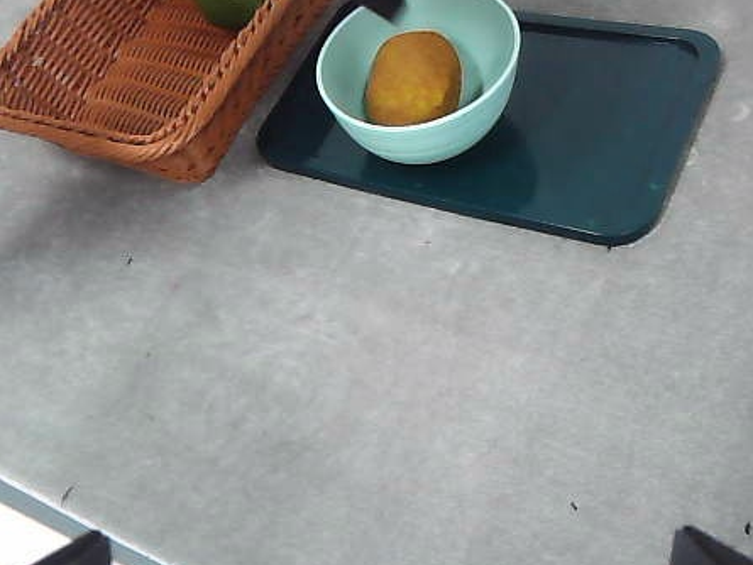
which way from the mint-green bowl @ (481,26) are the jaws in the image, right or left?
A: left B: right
A
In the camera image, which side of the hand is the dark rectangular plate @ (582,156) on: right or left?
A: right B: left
A
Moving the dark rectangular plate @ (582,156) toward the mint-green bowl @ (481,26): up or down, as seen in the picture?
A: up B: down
A
